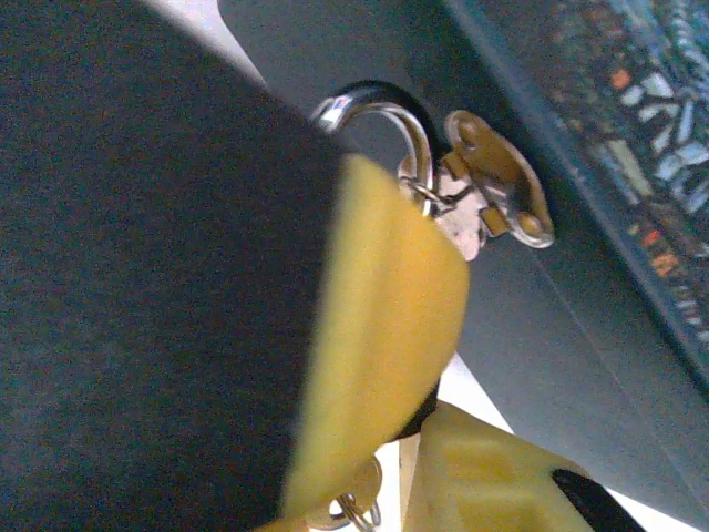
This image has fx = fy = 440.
Query: For this image, determine the depth of the spot at (x=525, y=181).
A) 12.2 centimetres B) 17.1 centimetres C) 8.7 centimetres D) 24.0 centimetres
Result: C
Query: For this image, determine the depth of the spot at (x=336, y=354).
A) 1.9 centimetres B) 4.0 centimetres
Result: B
Query: For this image, determine the depth of the spot at (x=347, y=204).
A) 2.1 centimetres B) 3.7 centimetres
Result: B
